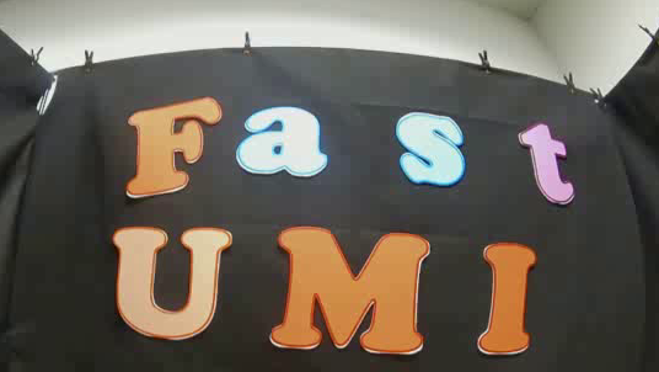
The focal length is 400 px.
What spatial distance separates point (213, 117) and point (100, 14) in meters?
1.086

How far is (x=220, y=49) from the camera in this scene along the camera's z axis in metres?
1.282

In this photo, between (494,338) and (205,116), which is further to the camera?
(205,116)

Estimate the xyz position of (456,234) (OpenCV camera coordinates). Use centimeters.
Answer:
(33.1, 12.2, 100.0)

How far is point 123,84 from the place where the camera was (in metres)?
1.170

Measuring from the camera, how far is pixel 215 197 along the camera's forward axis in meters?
0.980

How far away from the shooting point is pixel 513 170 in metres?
1.134

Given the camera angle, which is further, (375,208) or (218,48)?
(218,48)

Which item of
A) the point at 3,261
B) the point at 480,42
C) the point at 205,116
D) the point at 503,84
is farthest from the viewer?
the point at 480,42

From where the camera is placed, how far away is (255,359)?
0.801 m

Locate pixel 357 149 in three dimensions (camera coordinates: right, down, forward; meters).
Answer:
(0.077, -0.113, 1.086)

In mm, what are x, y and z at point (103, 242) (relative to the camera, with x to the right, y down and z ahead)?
(-568, 147, 900)

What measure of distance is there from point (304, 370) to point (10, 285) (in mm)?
813

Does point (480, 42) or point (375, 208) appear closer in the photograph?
point (375, 208)

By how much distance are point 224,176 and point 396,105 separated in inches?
22.28

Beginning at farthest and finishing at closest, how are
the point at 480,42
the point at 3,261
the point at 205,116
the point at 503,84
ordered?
1. the point at 480,42
2. the point at 503,84
3. the point at 205,116
4. the point at 3,261

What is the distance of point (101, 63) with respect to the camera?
48.25 inches

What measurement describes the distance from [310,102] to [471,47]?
94.6 centimetres

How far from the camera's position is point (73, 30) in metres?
1.463

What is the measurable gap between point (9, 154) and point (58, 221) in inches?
11.08

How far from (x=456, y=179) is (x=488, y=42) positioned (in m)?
1.064

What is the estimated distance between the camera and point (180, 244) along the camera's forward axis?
0.912 meters

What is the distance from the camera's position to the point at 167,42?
140.5 cm
